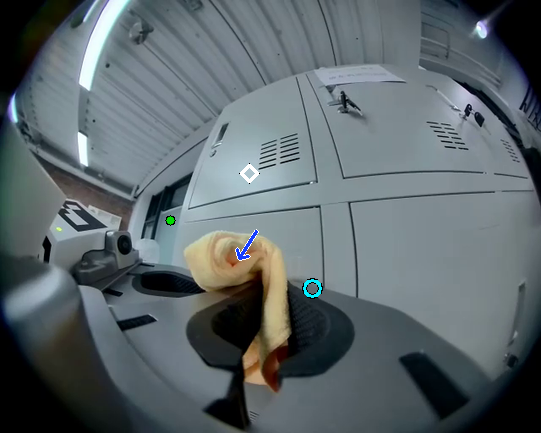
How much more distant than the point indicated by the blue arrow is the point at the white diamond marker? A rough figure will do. Approx. 108 millimeters.
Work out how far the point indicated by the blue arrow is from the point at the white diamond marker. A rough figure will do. Approx. 148 millimeters.
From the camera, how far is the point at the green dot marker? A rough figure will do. Approx. 1930 millimeters.
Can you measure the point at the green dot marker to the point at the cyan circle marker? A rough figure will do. Approx. 2589 millimeters.
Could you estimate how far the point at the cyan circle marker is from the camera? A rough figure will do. Approx. 87 millimeters.
